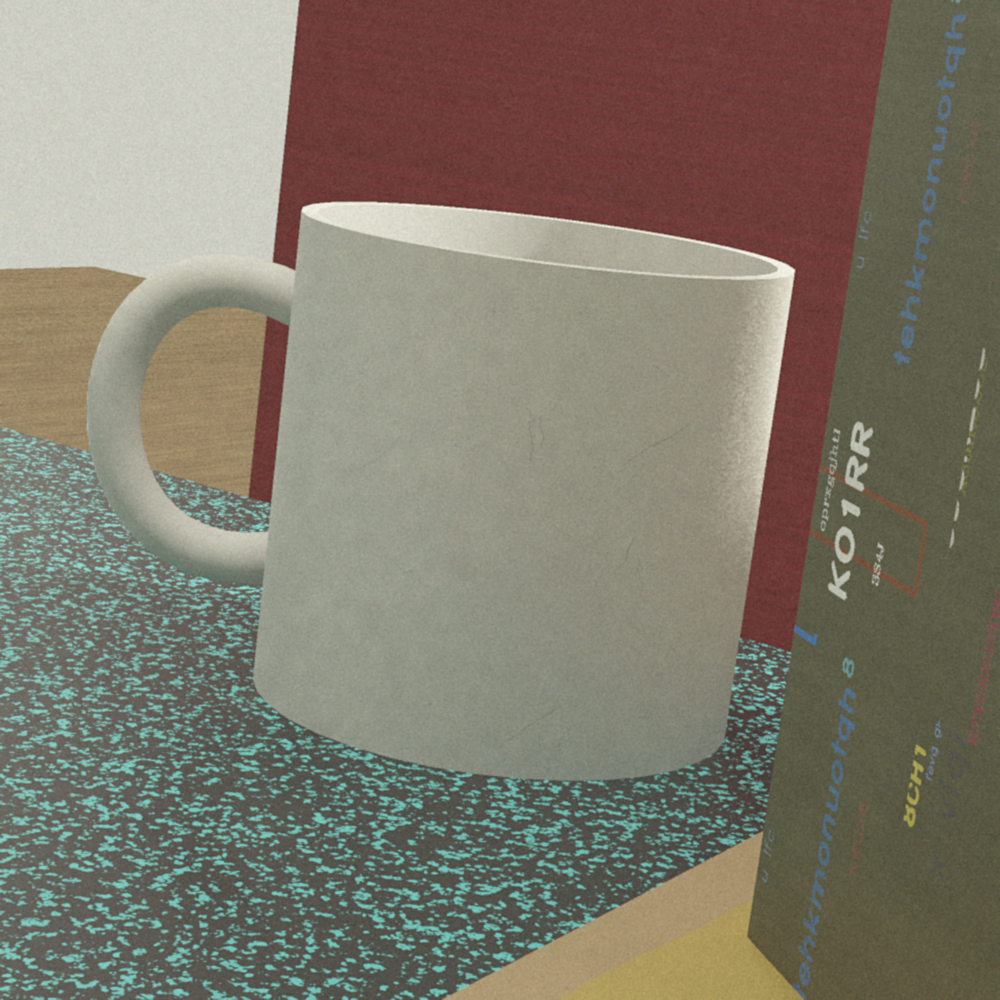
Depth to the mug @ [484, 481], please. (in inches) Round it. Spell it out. Fifteen inches
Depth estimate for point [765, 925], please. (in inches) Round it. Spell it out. Twelve inches
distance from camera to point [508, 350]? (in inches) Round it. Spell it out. Fifteen inches
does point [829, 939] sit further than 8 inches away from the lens Yes
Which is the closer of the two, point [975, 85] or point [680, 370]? Point [975, 85]
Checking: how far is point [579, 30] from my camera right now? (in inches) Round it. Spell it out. Thirty-three inches
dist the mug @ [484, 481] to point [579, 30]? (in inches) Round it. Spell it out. Nineteen inches
